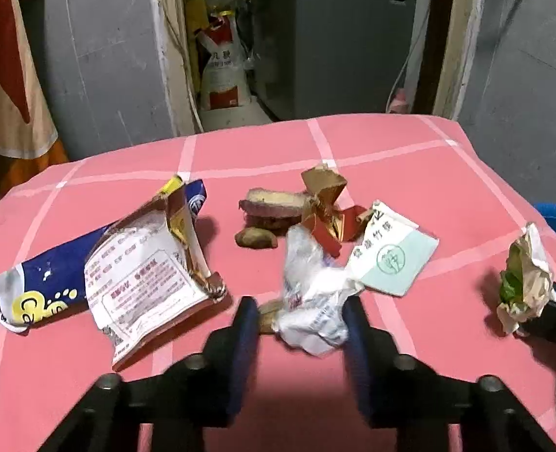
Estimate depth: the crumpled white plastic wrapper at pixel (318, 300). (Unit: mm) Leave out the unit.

114

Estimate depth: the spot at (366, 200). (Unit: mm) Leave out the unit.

183

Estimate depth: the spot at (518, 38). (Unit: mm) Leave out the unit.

475

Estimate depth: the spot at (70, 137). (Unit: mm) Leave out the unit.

490

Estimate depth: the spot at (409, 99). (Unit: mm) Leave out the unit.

966

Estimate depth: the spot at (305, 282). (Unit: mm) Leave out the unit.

119

